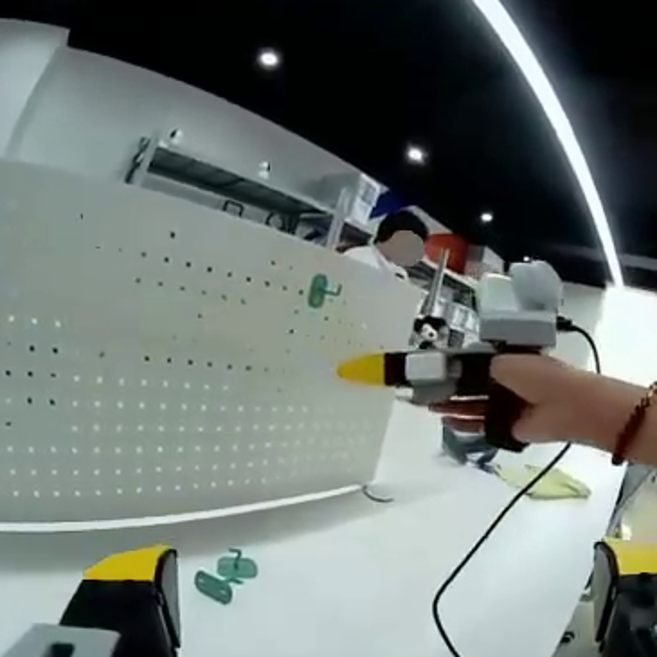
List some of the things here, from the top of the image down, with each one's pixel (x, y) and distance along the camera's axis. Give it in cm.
1. green plastic hook: [319, 290]; 48.8 cm
2. yellow-green cloth: [557, 483]; 88.5 cm
3. green plastic hook: [236, 567]; 35.0 cm
4. green plastic hook: [206, 584]; 30.2 cm

